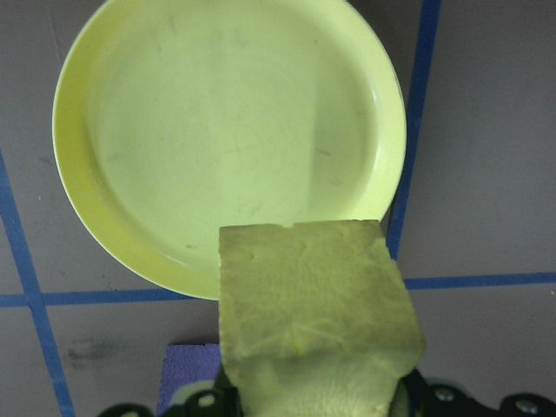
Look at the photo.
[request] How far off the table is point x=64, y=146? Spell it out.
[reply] sixteen millimetres
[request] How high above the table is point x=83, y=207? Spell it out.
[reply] seventeen millimetres
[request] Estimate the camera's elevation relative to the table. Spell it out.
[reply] two hundred twenty-five millimetres
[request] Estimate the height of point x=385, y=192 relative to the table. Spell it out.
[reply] seventeen millimetres
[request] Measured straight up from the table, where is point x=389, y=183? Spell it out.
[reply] seventeen millimetres
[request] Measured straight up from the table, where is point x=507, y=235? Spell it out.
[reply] zero millimetres
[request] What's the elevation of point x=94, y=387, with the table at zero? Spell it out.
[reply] zero millimetres
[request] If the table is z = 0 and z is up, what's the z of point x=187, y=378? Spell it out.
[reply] thirty millimetres
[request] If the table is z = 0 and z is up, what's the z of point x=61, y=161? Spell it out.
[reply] eighteen millimetres
